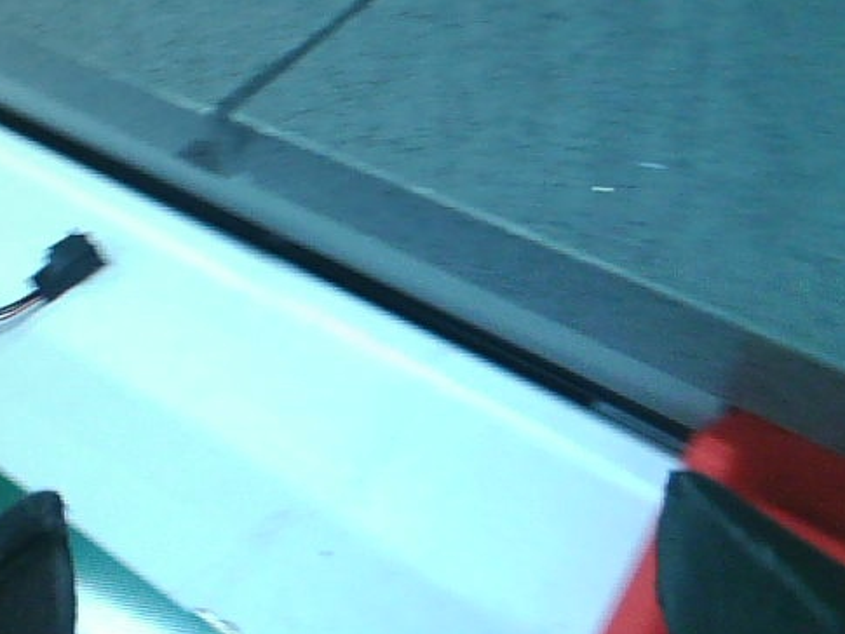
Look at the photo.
fingertips to the black connector at (74,258) (inches) = 14
